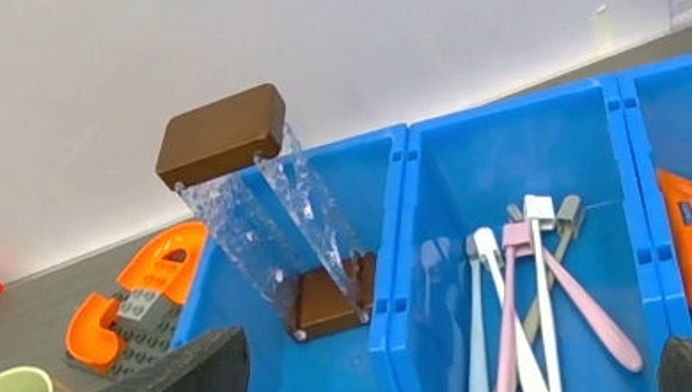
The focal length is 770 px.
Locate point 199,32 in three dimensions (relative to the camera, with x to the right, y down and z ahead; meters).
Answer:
(-0.125, -0.143, 0.723)

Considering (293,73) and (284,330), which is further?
(293,73)

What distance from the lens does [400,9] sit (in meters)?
0.71

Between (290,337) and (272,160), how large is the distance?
0.593 ft

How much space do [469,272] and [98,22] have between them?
391 mm

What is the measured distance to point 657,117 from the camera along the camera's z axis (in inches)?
20.54

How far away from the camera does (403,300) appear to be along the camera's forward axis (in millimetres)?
449

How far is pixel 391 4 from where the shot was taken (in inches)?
28.02

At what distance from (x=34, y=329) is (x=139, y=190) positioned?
0.546ft

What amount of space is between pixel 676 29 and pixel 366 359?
1.481 ft

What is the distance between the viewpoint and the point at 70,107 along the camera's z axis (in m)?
0.76

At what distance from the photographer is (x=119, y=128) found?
0.78 m

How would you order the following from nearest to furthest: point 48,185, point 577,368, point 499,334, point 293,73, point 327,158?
point 577,368 < point 499,334 < point 327,158 < point 293,73 < point 48,185

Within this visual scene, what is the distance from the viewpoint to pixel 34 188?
0.81 metres

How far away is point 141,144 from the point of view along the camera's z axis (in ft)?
2.58

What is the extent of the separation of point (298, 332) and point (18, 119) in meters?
0.36

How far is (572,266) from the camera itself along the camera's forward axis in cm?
55.1

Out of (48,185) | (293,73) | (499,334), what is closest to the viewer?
(499,334)

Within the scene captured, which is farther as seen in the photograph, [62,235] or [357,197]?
[62,235]

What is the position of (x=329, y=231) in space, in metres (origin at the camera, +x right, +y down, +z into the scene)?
(-0.010, 0.026, 0.558)

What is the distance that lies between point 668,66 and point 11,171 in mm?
618

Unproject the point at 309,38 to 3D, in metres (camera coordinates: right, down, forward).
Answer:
(-0.029, -0.143, 0.728)
